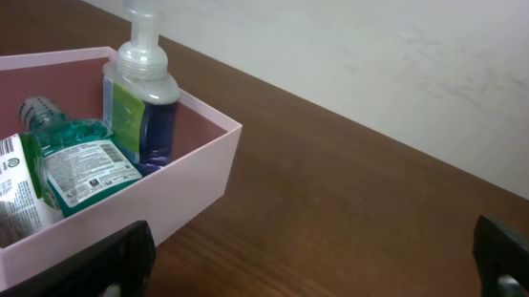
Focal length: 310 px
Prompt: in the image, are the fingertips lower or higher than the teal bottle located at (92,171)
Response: Lower

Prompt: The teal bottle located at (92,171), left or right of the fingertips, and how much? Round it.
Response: 18 centimetres left

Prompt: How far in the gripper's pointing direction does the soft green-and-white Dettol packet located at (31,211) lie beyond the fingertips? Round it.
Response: Approximately 9 centimetres

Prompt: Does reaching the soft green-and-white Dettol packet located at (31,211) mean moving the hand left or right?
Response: Left

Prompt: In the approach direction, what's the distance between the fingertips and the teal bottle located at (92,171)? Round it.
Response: Approximately 14 centimetres

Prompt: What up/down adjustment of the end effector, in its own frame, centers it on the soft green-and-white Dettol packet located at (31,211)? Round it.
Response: 7 centimetres down

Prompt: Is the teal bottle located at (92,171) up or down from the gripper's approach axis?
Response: Down

